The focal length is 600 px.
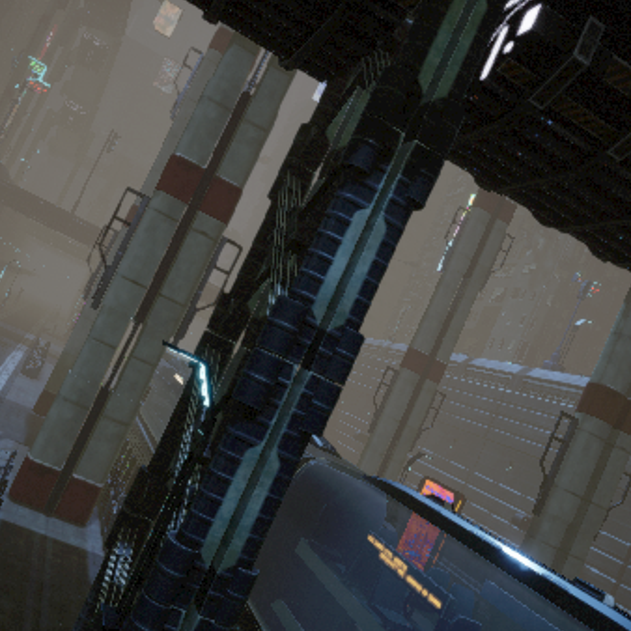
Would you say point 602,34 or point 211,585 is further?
point 602,34

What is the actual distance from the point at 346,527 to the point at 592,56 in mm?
8841

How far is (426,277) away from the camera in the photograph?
82706mm

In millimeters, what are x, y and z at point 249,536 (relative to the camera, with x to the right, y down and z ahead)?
(-800, 2510, 6783)

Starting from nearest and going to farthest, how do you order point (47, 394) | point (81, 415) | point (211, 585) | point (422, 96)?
point (211, 585) → point (422, 96) → point (81, 415) → point (47, 394)

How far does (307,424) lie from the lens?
22.8 ft

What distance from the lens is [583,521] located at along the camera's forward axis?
21466 mm

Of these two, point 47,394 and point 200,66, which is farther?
point 200,66

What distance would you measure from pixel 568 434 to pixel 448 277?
12.0 meters

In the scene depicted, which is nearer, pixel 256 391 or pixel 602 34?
pixel 256 391

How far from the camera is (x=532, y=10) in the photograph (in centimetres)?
765

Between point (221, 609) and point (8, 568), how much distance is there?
7212 mm

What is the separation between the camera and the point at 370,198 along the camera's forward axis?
7161 millimetres

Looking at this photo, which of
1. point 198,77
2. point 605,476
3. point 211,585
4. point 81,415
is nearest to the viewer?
point 211,585

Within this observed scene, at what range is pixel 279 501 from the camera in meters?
6.94

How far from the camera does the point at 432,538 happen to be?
4362 cm

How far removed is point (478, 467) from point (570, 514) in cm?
2234

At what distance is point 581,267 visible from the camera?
236ft

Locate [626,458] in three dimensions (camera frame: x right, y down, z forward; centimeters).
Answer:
(990, 470, 2202)

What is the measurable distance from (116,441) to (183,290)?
14.7 ft

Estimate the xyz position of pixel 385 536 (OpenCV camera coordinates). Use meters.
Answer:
(1.15, 4.02, 11.34)

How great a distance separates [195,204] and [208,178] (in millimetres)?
809

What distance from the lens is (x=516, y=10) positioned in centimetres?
802
